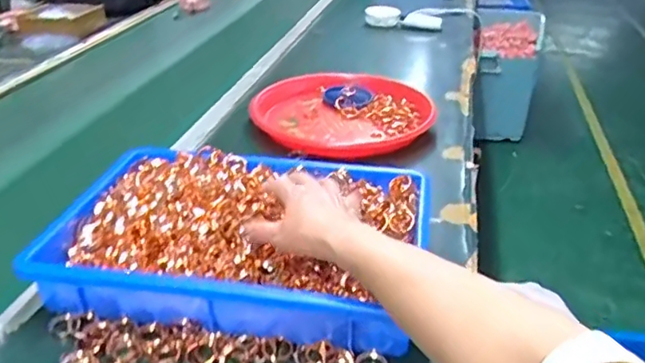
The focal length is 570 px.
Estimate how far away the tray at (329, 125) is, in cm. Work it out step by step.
Endpoints: (248, 115), (437, 115)
Actual size ≈ 30.6 cm
Apparent size = 437 - 248 = 189 px
Depth = focal length * actual size / apparent size = 570 * 30.6 / 189 = 92.3 cm
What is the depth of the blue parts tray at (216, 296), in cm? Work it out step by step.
Endpoints: (13, 267), (390, 317)
Actual size ≈ 39.6 cm
Apparent size = sqrt((390 - 13)^2 + (317 - 267)^2) = 380 px
Depth = focal length * actual size / apparent size = 570 * 39.6 / 380 = 59.4 cm
